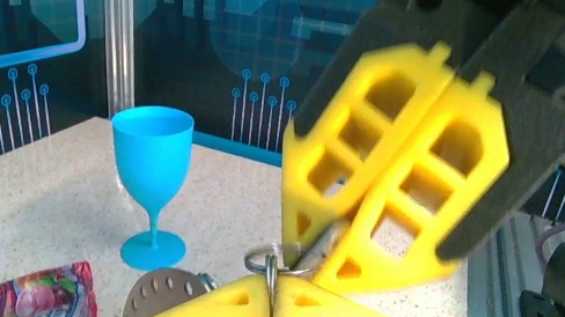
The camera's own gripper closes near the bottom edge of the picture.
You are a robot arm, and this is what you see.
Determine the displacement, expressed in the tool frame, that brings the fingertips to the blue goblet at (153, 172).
Left by 4.7 in, then down by 6.4 in, then forward by 12.4 in
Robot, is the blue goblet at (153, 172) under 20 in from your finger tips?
Yes
